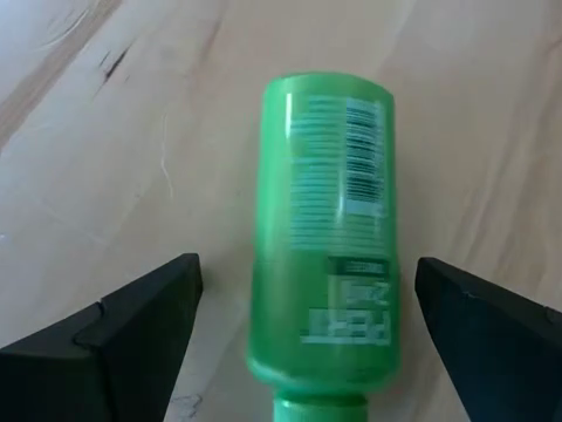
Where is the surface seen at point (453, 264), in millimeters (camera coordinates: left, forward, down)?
(-52, 115, 16)

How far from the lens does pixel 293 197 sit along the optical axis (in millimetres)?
89

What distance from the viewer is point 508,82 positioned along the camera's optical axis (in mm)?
132

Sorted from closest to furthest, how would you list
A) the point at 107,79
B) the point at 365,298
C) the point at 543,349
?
1. the point at 543,349
2. the point at 365,298
3. the point at 107,79

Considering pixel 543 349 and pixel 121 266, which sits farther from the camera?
pixel 121 266

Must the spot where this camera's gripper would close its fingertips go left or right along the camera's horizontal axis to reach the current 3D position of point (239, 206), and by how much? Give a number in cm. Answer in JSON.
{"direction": "left", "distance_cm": 2.0}

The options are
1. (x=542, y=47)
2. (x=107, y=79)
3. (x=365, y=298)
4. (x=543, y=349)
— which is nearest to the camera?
(x=543, y=349)

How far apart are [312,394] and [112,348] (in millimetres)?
44

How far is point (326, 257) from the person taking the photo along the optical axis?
0.280 ft

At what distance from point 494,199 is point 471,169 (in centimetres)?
1.2

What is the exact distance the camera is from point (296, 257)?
0.281ft

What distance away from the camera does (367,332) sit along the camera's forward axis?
0.084 metres

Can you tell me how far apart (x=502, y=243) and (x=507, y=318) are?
0.055 metres

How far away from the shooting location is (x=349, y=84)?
9.5 centimetres

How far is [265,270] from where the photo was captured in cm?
8.8

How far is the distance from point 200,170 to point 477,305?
0.078m

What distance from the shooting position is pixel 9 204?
0.102 m

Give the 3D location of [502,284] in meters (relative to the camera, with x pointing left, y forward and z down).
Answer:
(-0.067, 0.116, 0.022)

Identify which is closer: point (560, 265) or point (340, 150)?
point (340, 150)

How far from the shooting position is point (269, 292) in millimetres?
86

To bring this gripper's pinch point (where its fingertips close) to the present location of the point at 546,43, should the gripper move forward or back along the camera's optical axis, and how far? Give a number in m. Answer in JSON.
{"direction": "forward", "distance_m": 0.029}

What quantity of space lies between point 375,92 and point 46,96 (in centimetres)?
9.4

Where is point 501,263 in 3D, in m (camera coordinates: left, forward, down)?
(-0.068, 0.117, 0.016)

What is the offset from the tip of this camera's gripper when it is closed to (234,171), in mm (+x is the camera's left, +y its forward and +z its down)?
(22, 3, -32)

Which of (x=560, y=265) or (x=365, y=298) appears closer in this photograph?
(x=365, y=298)

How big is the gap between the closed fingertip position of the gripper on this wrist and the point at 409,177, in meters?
0.045

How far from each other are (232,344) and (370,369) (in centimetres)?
3.8
